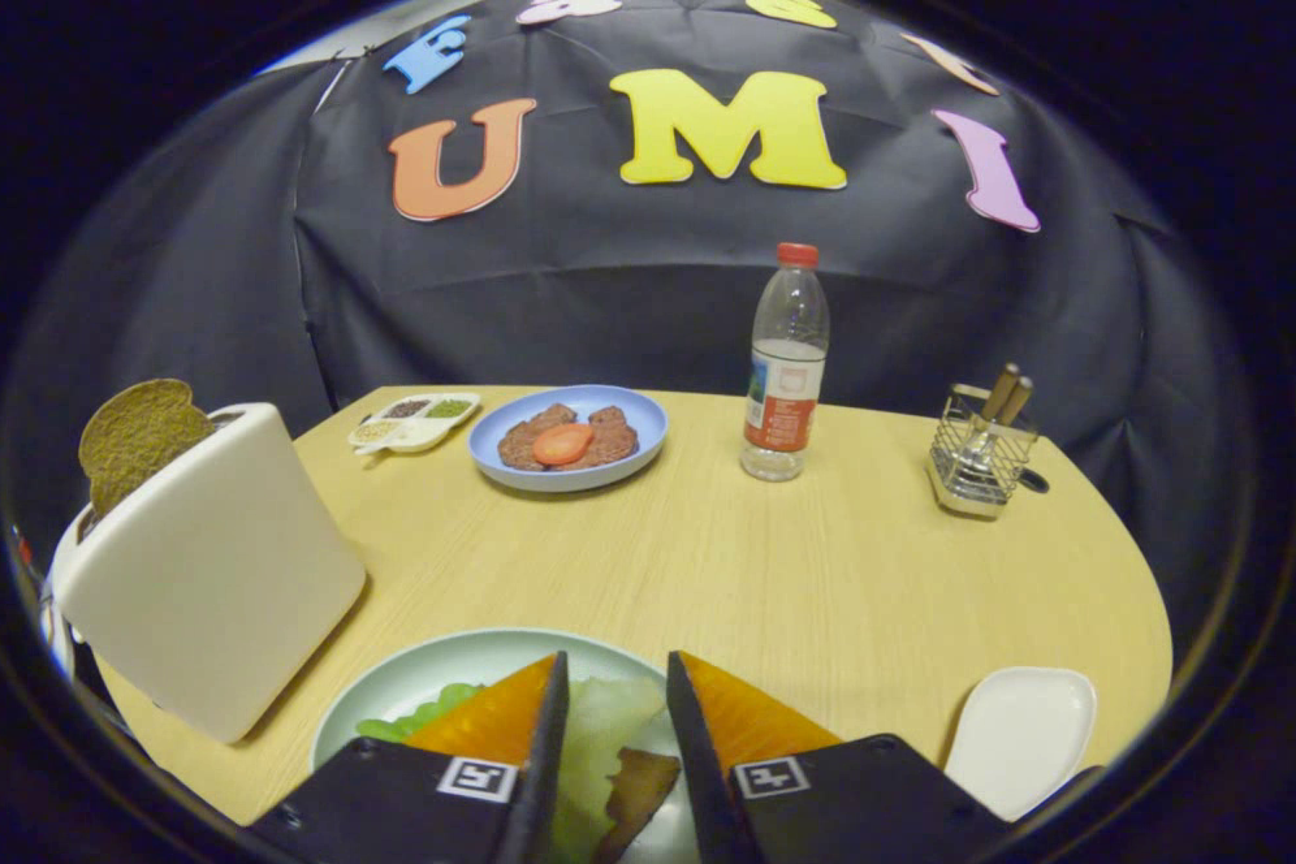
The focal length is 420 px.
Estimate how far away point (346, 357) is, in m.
0.788
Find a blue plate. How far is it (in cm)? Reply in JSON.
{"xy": [584, 398], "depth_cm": 52.5}
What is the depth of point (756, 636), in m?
0.224
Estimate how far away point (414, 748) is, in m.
0.065
